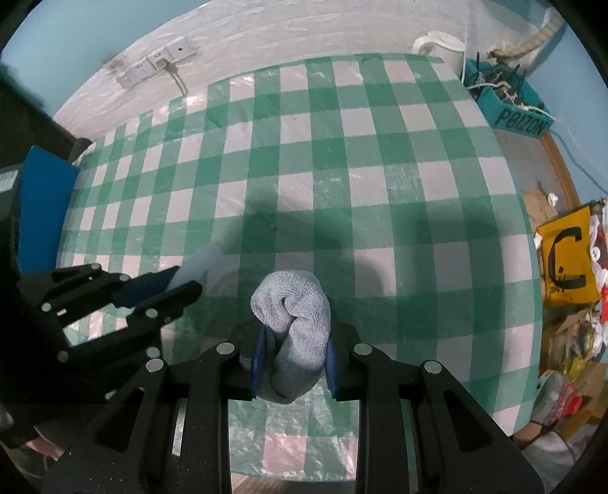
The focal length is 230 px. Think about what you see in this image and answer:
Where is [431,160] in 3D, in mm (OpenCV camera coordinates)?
(115, -72, 163)

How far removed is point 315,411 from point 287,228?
14.0 cm

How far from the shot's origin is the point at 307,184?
0.625ft

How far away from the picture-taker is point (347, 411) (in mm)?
129

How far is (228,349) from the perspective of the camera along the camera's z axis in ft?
0.251

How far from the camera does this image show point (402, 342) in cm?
14.0

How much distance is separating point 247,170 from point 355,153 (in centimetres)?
9.9

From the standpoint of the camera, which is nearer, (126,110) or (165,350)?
(165,350)

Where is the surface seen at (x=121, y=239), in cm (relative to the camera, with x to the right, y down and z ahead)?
(-20.2, -0.8, 22.0)

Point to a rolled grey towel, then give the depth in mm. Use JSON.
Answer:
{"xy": [294, 315], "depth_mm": 95}

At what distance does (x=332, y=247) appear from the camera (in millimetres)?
172

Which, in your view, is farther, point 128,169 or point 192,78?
point 192,78

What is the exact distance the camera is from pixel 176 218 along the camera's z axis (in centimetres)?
21.2

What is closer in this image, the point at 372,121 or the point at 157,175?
the point at 372,121

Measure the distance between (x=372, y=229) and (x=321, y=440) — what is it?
15.9cm

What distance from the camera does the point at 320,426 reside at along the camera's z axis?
12.7 cm

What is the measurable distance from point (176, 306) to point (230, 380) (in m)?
0.084

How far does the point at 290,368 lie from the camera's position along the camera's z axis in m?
0.085
